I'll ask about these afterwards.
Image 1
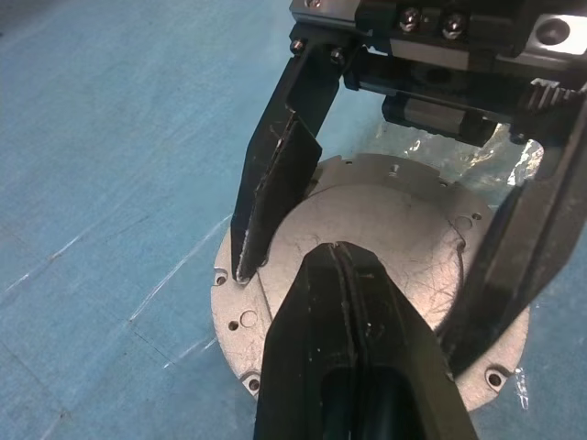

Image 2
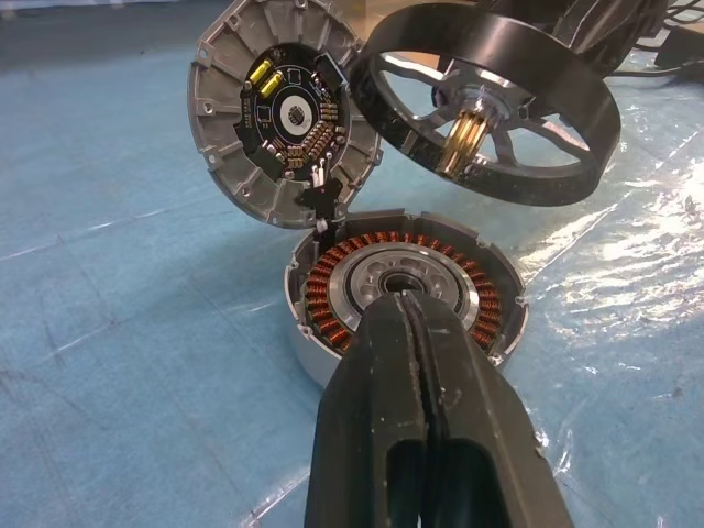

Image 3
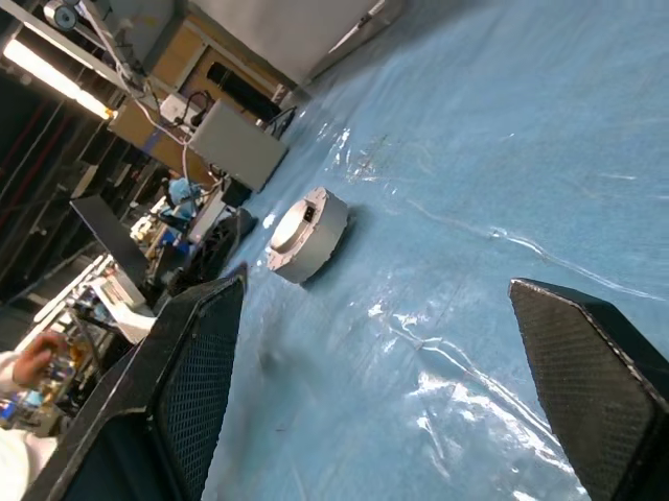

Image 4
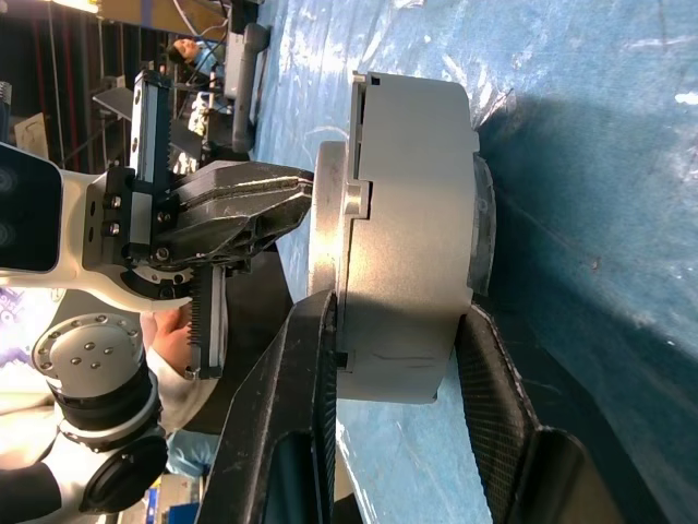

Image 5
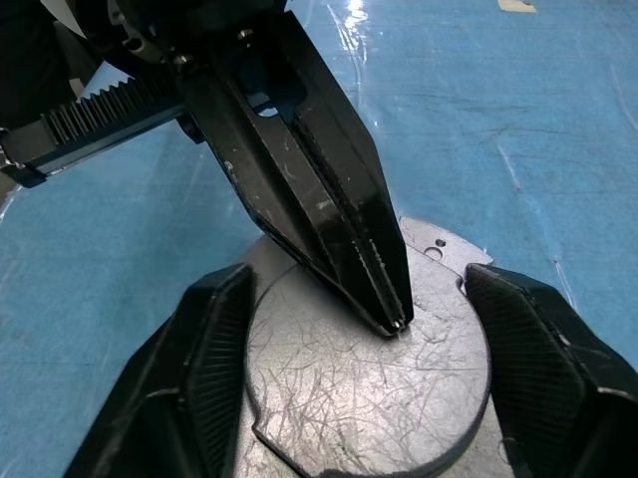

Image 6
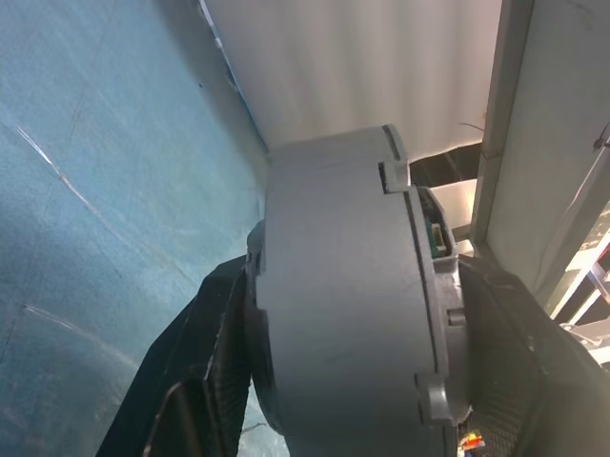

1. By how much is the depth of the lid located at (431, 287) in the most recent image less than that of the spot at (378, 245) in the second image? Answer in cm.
12.2 cm
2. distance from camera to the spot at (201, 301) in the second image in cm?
19.8 cm
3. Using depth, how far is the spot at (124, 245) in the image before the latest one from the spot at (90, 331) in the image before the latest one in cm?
3.9 cm
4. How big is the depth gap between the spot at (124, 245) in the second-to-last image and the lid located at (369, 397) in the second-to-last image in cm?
9.3 cm
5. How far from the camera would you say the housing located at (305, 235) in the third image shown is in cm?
33.3 cm
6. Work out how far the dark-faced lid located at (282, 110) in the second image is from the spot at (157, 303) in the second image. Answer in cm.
10.2 cm
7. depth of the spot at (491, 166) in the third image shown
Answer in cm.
23.7 cm
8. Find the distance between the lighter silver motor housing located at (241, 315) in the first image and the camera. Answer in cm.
10.5 cm
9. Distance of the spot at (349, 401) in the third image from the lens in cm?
22.6 cm
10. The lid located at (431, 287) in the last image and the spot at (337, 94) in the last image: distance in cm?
65.4 cm
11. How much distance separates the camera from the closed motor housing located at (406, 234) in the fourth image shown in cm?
8.5 cm
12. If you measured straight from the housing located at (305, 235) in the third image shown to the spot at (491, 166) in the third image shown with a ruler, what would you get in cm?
15.3 cm
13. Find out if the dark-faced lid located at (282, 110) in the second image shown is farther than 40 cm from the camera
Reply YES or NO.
NO
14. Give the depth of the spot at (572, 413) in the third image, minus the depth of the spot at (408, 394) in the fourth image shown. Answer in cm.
-2.0 cm
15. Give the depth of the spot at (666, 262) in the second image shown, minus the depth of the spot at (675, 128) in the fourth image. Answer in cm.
18.2 cm
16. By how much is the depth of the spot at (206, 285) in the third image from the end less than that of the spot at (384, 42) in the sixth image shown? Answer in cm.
42.8 cm
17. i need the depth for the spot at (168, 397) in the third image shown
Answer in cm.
6.2 cm
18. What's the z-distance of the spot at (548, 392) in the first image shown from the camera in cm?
12.1 cm
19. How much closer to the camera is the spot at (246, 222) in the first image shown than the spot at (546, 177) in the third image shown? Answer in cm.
9.4 cm
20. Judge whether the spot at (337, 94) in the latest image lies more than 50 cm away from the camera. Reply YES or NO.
YES
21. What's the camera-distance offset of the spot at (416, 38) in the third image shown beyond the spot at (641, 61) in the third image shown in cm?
31.3 cm
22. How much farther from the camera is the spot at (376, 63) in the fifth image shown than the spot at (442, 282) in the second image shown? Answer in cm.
7.6 cm
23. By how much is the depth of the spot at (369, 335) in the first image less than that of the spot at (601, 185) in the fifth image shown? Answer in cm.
11.6 cm
